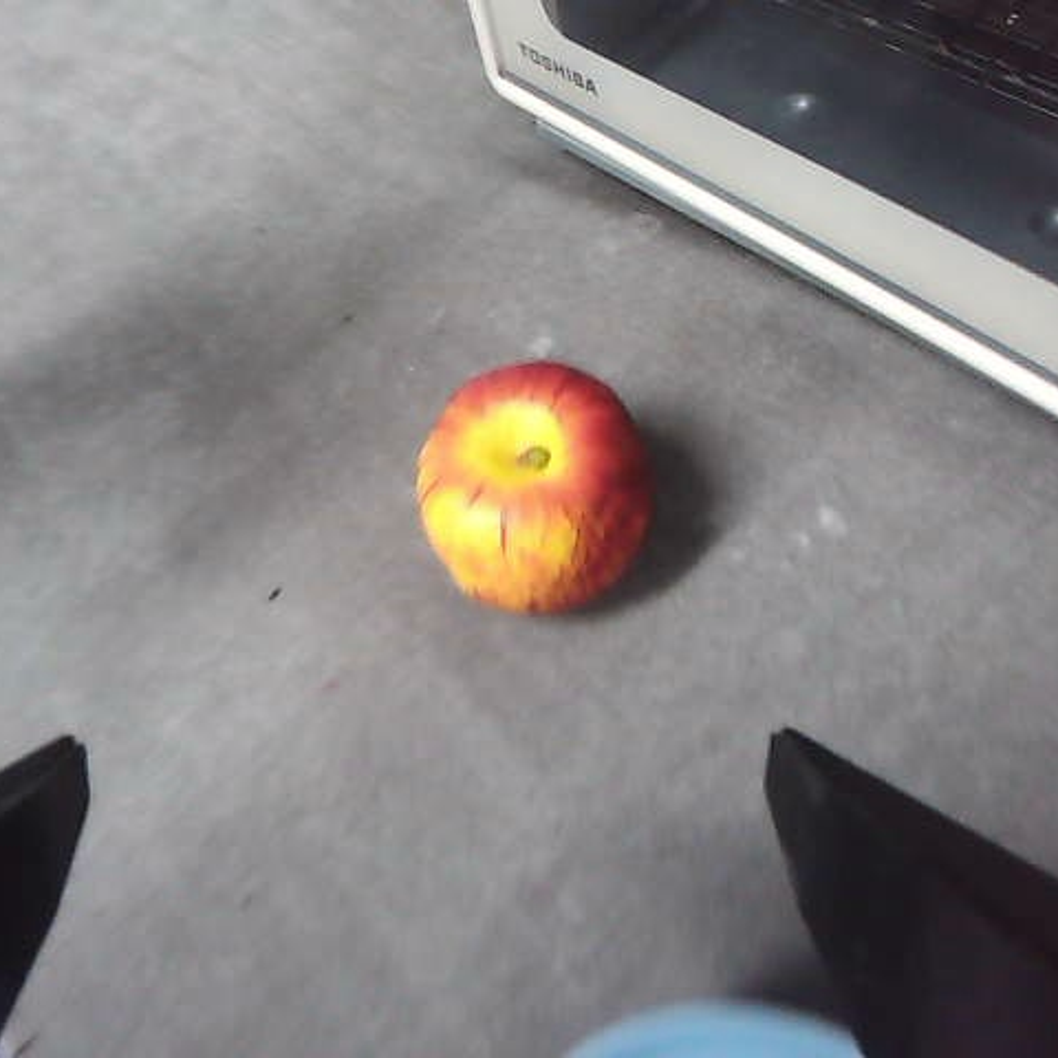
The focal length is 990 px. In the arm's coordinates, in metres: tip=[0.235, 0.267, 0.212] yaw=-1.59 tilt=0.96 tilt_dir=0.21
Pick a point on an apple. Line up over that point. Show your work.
Apple: pixel (534, 486)
Where the gripper would land: (627, 977)
Error right in the image: about -0.005 m
Error up in the image: about 0.118 m
Image right, in the arm's axes = (cos(yaw), sin(yaw)) = (cos(-1.59), sin(-1.59)) = (-0.019, -1.000)
Image up, in the arm's axes = (-sin(yaw), cos(yaw)) = (1.000, -0.019)
Move = error right * image right + error up * image up = -0.005 * (-0.019, -1.000) + 0.118 * (1.000, -0.019) = (0.118, 0.003) m
Target = tip + move = (0.235, 0.267) + (0.118, 0.003) = (0.353, 0.270) m
Length of the move = sqrt(0.118^2 + 0.003^2) = 0.118 m
Lined up before moving (within 0.02 m)? 0.118 >= 0.02, so no
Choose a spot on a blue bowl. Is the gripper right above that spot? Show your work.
Blue bowl: pixel (721, 1023)
Where the gripper would land: (627, 977)
Error right in the image: about 0.025 m
Error up in the image: about -0.017 m
Image right, in the arm's axes = (cos(yaw), sin(yaw)) = (cos(-1.59), sin(-1.59)) = (-0.019, -1.000)
Image up, in the arm's axes = (-sin(yaw), cos(yaw)) = (1.000, -0.019)
Move = error right * image right + error up * image up = 0.025 * (-0.019, -1.000) + (-0.017) * (1.000, -0.019) = (-0.017, -0.025) m
Target = tip + move = (0.235, 0.267) + (-0.017, -0.025) = (0.218, 0.242) m
Length of the move = sqrt((-0.017)^2 + (-0.025)^2) = 0.030 m
Lined up (within 0.02 m)? 0.030 >= 0.02, so no
